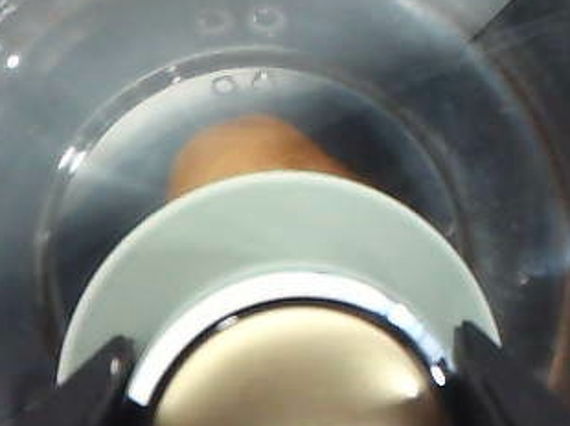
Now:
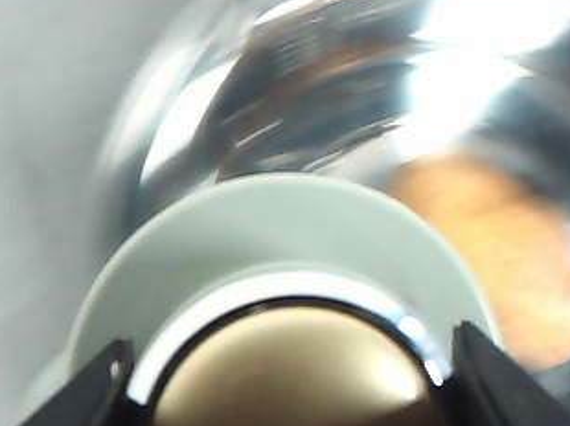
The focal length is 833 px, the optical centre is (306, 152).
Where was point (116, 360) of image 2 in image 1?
on the gripper
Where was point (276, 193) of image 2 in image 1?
moved
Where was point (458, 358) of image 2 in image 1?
on the gripper
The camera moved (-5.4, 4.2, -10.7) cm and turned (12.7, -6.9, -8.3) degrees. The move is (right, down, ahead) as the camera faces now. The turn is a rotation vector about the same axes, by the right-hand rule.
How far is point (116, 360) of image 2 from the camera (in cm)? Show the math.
Match in image 1: it moves with the camera, so can't triangulate
Depth ≈ 11.3 cm
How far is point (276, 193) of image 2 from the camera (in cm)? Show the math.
Match in image 1: it moved, so can't triangulate
Depth ≈ 12.1 cm
